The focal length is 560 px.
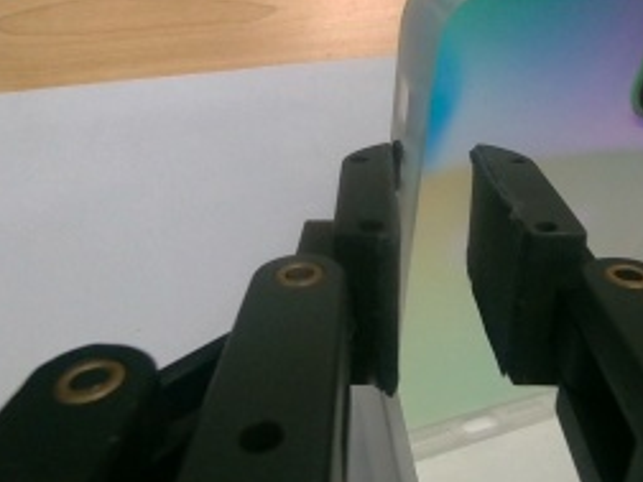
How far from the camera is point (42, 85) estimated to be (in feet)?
0.911

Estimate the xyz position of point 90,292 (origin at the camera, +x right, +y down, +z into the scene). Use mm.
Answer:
(-80, 18, 207)

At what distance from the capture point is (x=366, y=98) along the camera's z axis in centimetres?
24.8

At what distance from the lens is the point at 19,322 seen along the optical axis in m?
0.203

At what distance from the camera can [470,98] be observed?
94 millimetres

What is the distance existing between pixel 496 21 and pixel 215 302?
0.146 m

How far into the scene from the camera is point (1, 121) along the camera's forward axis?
0.793 feet

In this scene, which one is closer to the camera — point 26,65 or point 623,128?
point 623,128

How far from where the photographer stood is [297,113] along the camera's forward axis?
0.799 ft

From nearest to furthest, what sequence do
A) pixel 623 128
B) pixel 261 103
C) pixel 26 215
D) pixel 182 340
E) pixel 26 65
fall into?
pixel 623 128, pixel 182 340, pixel 26 215, pixel 261 103, pixel 26 65

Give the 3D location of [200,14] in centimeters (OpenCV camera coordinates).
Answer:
(-6.2, -11.8, 29.9)

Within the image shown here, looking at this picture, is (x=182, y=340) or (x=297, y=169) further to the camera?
(x=297, y=169)

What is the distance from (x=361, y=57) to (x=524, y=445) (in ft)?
0.594

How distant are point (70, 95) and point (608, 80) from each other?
0.720 ft

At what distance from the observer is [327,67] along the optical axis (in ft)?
0.839

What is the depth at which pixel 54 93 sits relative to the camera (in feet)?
0.816

